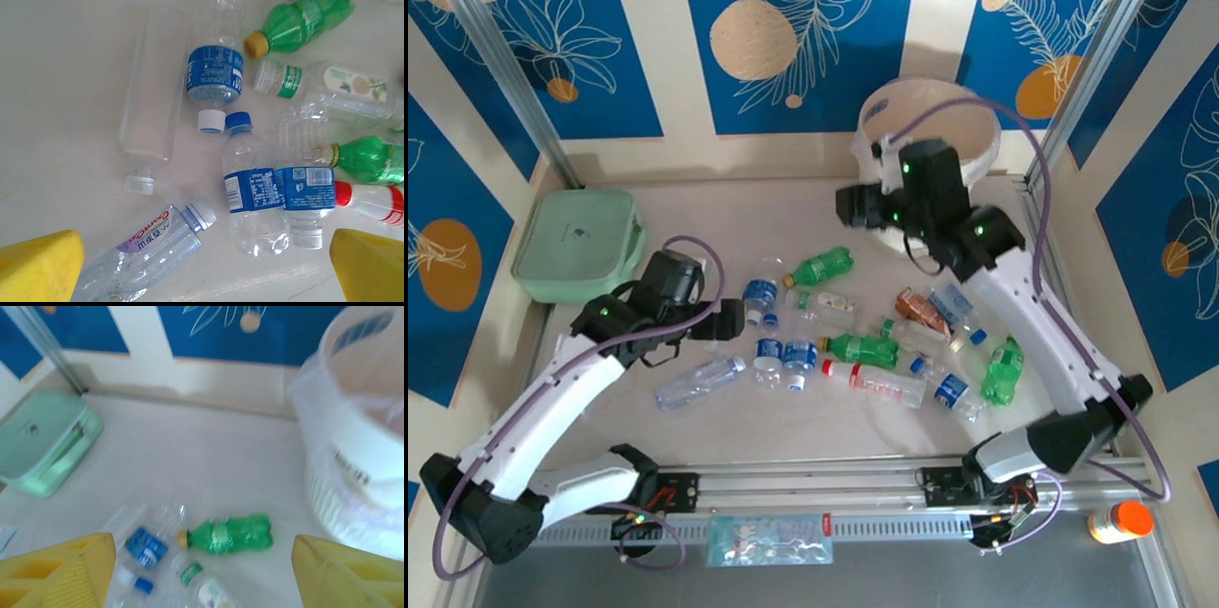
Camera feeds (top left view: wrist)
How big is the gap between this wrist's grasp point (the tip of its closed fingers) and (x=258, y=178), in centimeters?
17.0

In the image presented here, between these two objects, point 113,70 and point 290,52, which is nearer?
point 113,70

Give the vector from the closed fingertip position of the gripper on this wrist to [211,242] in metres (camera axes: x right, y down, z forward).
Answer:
(0.010, 0.074, 0.199)

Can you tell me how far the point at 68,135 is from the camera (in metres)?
0.285

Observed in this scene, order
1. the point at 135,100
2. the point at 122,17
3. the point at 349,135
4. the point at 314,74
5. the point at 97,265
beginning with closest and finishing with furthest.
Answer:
1. the point at 97,265
2. the point at 135,100
3. the point at 314,74
4. the point at 122,17
5. the point at 349,135

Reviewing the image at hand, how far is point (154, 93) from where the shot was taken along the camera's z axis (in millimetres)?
259

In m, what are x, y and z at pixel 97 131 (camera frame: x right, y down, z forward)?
(-0.124, -0.023, 0.291)

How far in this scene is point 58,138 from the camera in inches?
11.16

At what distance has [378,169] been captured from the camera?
0.288 meters

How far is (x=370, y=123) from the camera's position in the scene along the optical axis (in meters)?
0.308

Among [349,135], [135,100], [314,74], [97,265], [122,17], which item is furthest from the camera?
[349,135]

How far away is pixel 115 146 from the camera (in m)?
0.292

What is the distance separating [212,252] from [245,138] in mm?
138

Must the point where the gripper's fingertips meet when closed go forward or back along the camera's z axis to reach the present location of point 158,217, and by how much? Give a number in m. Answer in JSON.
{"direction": "forward", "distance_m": 0.158}

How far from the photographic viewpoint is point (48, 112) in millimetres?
286

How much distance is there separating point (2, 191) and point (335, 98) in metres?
0.387

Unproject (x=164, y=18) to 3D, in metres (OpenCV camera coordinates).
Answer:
(-0.042, -0.149, 0.277)

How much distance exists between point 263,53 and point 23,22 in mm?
295

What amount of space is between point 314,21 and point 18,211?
402 millimetres

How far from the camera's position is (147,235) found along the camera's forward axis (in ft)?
0.779

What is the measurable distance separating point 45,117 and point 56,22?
0.122 meters

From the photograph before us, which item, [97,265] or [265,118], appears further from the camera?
[265,118]

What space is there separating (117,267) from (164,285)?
73 mm

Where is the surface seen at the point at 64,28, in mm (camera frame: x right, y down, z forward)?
(-171, -152, 304)

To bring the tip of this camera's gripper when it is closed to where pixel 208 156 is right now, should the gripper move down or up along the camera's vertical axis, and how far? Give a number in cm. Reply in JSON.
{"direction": "up", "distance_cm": 2.8}

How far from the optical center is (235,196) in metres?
0.259

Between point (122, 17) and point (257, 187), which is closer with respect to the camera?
point (257, 187)
